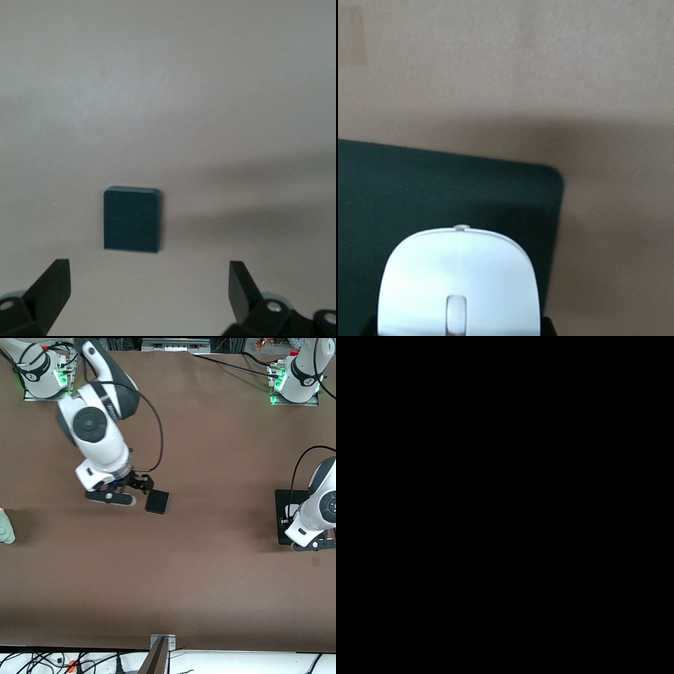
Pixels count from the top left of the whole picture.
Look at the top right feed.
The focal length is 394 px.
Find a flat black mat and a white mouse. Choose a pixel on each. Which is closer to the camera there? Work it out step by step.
Flat black mat: pixel (361, 214), depth ≈ 23.2 cm
White mouse: pixel (458, 330), depth ≈ 13.5 cm
Compare the depths: 13.5 < 23.2
Answer: white mouse
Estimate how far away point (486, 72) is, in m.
0.20
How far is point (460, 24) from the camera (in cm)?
19.7
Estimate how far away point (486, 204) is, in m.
0.22
